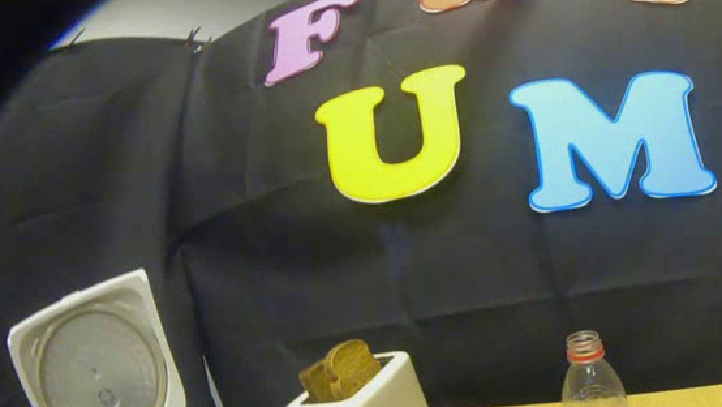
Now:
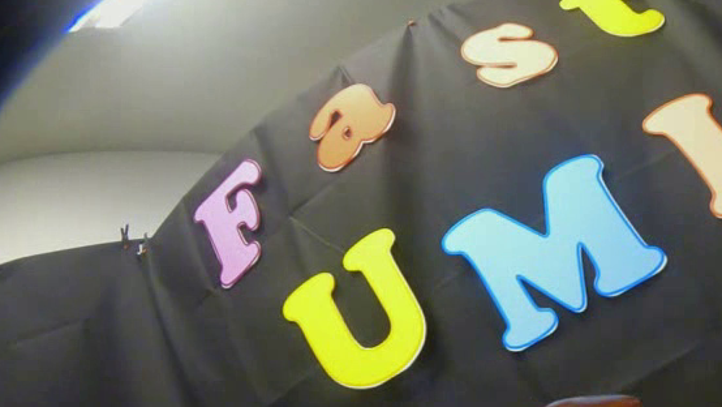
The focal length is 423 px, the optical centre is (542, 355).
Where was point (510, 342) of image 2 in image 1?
[535, 201]
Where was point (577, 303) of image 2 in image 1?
[617, 189]
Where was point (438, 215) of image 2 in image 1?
[516, 72]
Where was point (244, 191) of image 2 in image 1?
[333, 10]
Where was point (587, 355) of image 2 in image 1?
[605, 240]
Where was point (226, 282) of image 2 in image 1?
[269, 80]
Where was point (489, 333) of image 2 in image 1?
[518, 186]
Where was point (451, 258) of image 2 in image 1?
[512, 109]
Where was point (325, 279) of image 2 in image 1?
[374, 93]
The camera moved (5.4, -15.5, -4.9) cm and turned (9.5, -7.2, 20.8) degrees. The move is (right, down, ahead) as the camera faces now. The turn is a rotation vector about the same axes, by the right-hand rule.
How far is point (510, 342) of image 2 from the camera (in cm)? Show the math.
In image 1: (535, 201)
Lens distortion: too large to triangulate
Depth ≈ 85.3 cm
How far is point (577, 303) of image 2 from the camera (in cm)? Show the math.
In image 1: (617, 189)
Lens distortion: too large to triangulate
Depth ≈ 81.2 cm
